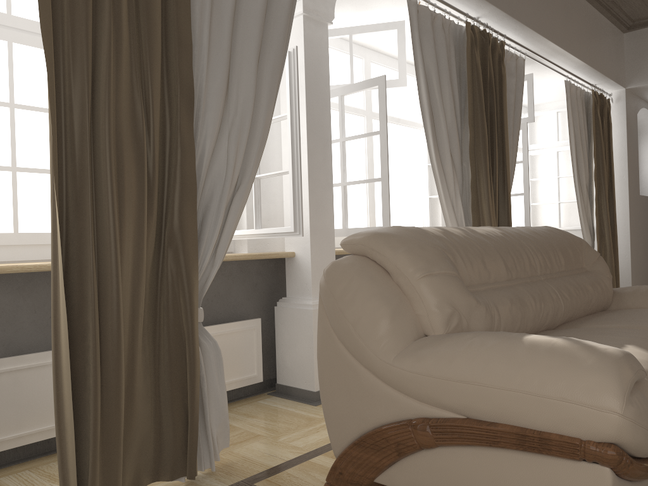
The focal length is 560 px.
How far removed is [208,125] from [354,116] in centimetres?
216

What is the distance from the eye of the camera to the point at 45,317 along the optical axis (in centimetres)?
237

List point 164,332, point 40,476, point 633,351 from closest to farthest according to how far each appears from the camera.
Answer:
point 633,351 → point 164,332 → point 40,476

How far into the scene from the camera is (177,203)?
195 centimetres

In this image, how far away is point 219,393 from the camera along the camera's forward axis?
211cm

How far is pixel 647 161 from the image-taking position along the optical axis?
6.60 metres

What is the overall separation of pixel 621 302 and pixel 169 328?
7.47 ft

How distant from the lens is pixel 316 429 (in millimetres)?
2539

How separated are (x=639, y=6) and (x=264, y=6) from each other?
434cm

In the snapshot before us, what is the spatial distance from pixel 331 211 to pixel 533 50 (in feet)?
7.92

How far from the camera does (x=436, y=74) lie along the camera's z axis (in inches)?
130

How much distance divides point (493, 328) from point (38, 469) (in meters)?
1.81

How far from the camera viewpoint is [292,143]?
8.82 ft

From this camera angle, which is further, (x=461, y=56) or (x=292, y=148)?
(x=461, y=56)

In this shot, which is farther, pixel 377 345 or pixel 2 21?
pixel 2 21

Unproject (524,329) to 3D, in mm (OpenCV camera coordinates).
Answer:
(760, 327, 2122)

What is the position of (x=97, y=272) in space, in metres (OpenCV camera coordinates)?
(-0.70, 0.09, 1.74)

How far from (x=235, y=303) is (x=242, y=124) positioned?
1.20 meters

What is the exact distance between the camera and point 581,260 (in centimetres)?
290

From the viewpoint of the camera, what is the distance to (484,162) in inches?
137

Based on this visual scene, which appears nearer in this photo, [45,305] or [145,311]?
[145,311]

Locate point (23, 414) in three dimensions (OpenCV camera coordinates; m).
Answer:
(-1.18, 0.67, 2.20)

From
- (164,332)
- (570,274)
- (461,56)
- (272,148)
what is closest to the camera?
(164,332)
